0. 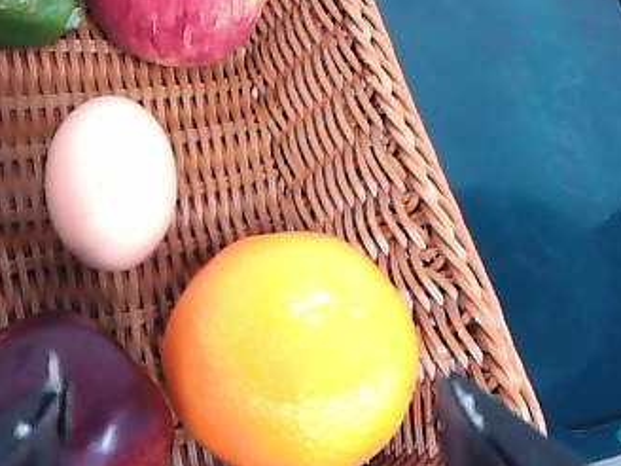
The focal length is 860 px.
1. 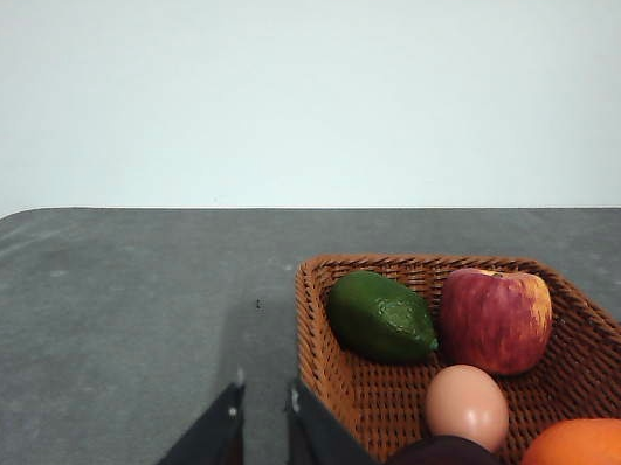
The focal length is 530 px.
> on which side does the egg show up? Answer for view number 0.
left
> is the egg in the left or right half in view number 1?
right
